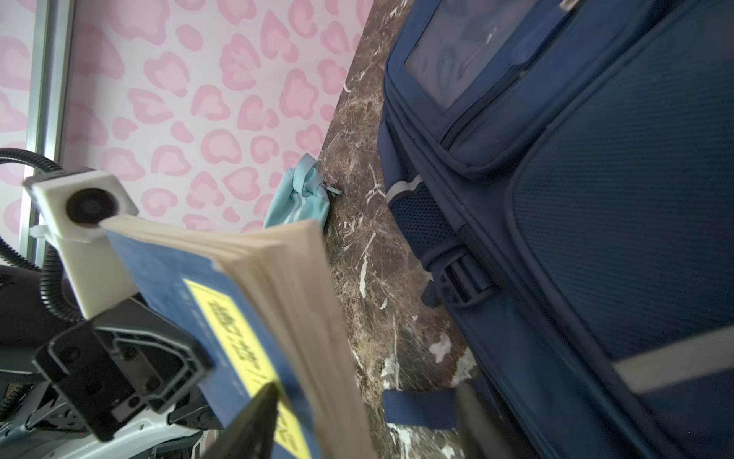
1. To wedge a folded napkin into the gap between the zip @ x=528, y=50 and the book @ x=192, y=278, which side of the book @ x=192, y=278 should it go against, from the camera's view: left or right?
right
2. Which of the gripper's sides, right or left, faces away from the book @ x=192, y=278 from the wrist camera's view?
right
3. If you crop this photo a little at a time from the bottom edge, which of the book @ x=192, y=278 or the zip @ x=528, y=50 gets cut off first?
the book
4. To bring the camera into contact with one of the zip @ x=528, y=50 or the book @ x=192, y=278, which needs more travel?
the zip
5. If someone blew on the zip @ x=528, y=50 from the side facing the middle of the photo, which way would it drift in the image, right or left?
right
